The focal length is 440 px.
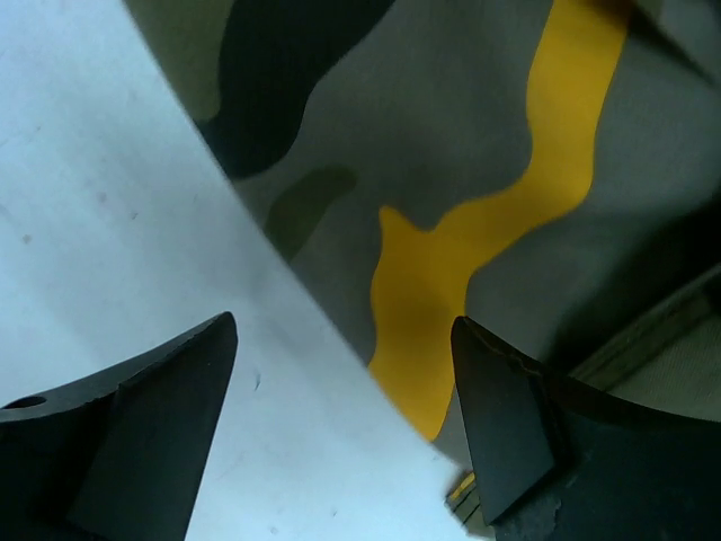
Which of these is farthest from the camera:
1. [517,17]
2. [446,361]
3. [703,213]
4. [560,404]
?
[446,361]

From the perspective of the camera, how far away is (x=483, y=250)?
0.491ft

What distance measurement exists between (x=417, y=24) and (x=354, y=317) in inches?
3.78

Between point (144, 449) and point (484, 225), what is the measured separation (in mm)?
114

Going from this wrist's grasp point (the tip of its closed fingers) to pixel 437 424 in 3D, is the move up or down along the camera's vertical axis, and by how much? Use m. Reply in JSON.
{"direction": "down", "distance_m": 0.047}

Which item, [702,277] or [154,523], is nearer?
[154,523]

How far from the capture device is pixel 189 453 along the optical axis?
0.360 feet

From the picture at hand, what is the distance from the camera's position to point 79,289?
0.16m

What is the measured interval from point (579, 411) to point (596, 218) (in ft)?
0.30

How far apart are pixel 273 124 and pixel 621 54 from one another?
9.8cm

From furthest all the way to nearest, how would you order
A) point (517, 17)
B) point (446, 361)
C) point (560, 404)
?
point (446, 361), point (517, 17), point (560, 404)

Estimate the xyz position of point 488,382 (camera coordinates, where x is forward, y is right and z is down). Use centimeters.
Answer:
(10.7, 3.1, 2.6)

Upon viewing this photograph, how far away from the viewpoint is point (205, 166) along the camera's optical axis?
0.445ft

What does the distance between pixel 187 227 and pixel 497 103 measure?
104 millimetres

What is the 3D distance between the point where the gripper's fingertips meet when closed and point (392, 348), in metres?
0.03

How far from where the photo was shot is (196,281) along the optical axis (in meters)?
0.16

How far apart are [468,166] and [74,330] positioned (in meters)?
0.16

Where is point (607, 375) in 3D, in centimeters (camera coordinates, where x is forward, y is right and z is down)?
(15.5, 8.8, 3.5)

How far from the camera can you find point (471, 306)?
0.16 m

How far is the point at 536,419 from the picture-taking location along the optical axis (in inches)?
3.09

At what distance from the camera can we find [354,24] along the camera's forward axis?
11.6 cm

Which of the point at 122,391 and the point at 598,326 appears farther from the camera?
the point at 598,326

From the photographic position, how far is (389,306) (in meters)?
0.16

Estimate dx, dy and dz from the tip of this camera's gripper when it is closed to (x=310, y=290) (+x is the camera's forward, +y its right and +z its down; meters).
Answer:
(0.008, -0.012, -0.012)

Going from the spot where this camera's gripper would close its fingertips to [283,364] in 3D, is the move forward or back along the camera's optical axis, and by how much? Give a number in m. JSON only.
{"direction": "forward", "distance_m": 0.026}

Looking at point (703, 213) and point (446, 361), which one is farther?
point (446, 361)

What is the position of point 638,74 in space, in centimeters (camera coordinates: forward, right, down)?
(12.1, 7.7, -5.6)
